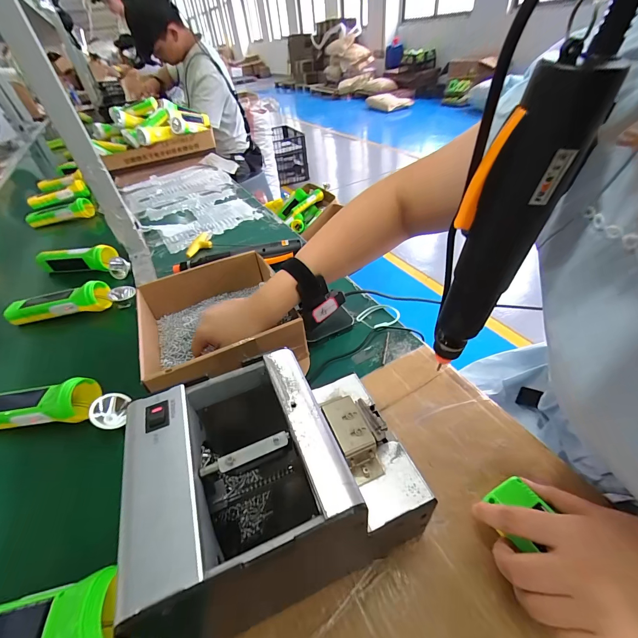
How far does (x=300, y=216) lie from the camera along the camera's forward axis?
1.331 m

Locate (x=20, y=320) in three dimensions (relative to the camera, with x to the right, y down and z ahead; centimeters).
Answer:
(-50.7, 0.3, 54.0)

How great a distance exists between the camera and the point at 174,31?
1228mm

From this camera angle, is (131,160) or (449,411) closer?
(449,411)

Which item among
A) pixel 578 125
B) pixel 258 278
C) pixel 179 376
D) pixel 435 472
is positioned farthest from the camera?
pixel 258 278

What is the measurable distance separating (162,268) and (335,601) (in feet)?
1.938

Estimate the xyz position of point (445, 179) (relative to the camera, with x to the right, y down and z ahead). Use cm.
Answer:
(13.9, -15.3, 35.0)

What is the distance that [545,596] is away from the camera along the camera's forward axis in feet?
0.660

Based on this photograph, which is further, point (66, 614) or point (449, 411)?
point (449, 411)

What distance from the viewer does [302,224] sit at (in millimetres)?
1335

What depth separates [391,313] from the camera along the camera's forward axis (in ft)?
1.582

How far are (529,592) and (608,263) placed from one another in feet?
0.712

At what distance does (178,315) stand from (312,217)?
3.461 feet

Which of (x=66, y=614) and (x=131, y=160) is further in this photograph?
(x=131, y=160)

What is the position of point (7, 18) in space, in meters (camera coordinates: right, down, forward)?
(-0.435, -0.421, 0.445)

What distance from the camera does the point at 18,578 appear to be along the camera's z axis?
0.685 m

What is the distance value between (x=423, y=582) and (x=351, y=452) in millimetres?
126

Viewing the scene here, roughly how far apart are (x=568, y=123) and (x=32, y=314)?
723mm

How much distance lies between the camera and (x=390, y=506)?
220mm

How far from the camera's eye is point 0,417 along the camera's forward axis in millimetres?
379

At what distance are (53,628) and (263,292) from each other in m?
0.327

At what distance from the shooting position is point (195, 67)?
1237mm

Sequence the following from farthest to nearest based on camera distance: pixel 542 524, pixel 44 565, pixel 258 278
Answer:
pixel 44 565 > pixel 258 278 > pixel 542 524
